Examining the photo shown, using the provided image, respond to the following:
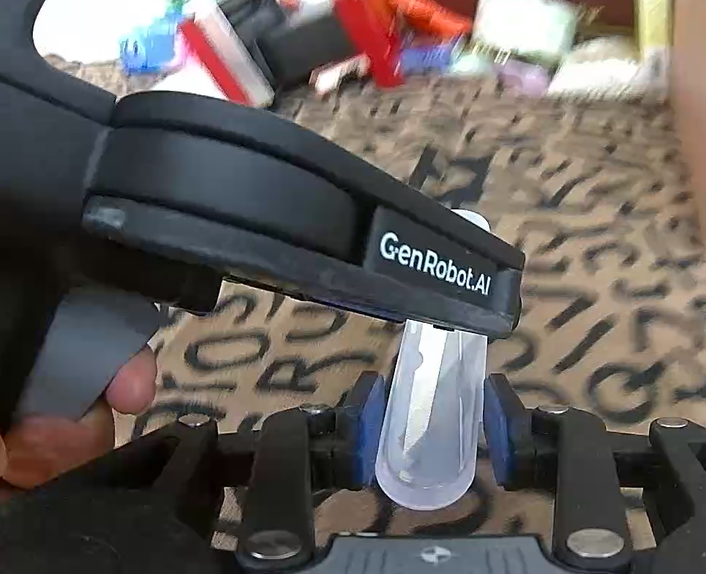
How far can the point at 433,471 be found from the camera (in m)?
0.124

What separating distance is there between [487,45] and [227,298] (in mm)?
315

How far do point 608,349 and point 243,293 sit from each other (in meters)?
0.174

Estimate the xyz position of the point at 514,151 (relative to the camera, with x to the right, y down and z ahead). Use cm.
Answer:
(10.1, -8.6, 32.8)

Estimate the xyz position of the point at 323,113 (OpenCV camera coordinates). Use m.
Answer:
(-0.025, -0.133, 0.409)

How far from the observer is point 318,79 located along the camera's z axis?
16.80 inches

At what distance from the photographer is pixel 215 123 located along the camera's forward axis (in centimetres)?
6.2

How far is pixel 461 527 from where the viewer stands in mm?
162

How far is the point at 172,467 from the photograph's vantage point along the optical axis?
0.079 meters

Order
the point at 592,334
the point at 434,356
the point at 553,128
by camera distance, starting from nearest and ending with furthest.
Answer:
the point at 434,356
the point at 592,334
the point at 553,128

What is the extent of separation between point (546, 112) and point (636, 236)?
15.0 centimetres

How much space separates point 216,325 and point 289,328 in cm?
3.8

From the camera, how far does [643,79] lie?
13.71 inches

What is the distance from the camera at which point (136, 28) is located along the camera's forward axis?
1.881 ft

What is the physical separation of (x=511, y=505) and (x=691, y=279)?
0.475 ft

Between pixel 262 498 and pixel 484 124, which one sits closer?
pixel 262 498

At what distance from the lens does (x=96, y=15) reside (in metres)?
0.682

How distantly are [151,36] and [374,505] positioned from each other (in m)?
0.584

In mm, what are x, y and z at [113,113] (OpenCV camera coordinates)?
(-33, -22, 66)

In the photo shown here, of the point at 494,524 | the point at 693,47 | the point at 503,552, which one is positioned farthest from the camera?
the point at 693,47

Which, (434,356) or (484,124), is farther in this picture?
(484,124)

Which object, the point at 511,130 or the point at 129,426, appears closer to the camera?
the point at 129,426

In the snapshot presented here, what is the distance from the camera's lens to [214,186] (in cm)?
6.3
